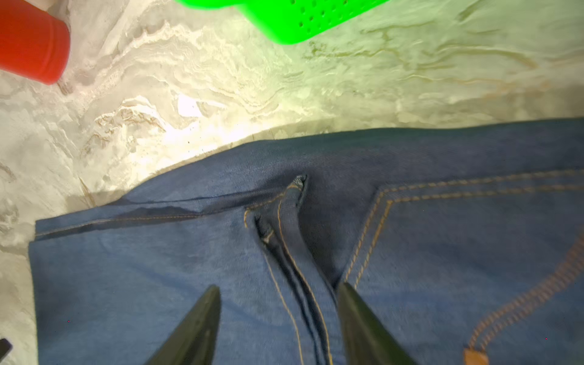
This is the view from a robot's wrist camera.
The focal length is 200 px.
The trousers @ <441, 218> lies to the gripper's right.
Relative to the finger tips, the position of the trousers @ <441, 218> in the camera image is higher.
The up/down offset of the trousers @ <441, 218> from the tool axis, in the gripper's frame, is 2.1 cm up.
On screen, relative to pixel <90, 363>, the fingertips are higher.
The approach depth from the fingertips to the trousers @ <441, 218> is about 2.5 cm.
